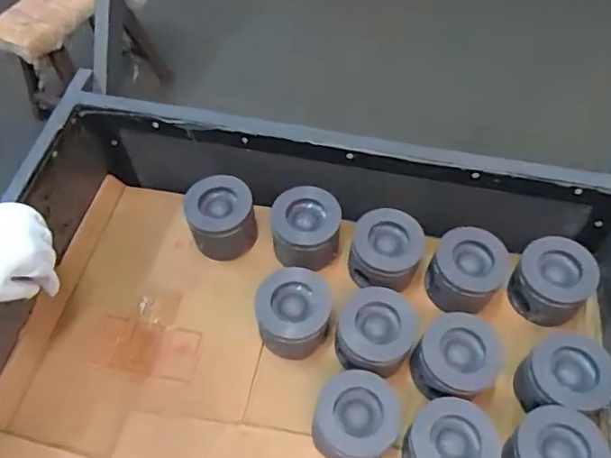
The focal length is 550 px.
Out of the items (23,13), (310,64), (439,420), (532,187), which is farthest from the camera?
(310,64)

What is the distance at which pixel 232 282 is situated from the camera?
754mm

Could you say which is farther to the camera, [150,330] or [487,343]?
[150,330]

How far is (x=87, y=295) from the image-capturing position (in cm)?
73.8

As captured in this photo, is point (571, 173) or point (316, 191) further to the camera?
point (316, 191)

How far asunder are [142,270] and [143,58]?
1158 mm

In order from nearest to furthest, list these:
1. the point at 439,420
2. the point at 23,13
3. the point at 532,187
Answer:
the point at 439,420, the point at 532,187, the point at 23,13

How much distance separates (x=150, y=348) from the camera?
699 millimetres

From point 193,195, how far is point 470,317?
0.38m

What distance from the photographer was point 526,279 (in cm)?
68.5

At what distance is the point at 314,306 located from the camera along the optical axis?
0.66m

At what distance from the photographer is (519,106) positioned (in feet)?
5.88

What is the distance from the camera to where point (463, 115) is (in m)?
1.88

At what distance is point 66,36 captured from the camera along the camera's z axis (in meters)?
1.37

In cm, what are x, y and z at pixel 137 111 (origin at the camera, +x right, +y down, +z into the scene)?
(-21.4, -15.0, 70.6)

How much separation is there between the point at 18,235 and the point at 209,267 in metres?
0.25

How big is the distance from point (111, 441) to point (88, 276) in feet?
0.74

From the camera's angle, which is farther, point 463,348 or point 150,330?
point 150,330

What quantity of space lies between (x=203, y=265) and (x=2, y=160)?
1.24 metres

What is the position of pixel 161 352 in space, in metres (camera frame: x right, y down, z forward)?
(-0.181, 0.155, 0.696)

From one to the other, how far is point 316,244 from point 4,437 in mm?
424

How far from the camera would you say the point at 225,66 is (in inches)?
79.52

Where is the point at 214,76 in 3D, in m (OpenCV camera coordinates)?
(-0.339, -0.567, 2.055)
